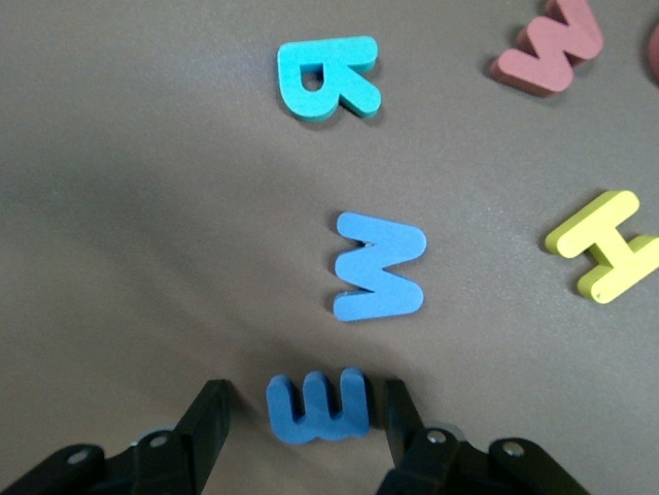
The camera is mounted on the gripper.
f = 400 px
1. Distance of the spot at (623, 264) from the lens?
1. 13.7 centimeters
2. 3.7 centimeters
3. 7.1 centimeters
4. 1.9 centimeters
1
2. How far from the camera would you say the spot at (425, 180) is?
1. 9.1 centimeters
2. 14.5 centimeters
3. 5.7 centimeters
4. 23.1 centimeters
2
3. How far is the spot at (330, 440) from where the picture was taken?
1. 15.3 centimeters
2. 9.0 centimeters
1
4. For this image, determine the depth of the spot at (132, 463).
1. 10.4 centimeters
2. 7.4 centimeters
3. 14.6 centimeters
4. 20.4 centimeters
1
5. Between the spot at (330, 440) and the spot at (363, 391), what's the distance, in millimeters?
27 millimeters.
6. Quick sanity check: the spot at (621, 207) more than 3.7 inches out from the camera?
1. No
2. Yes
2
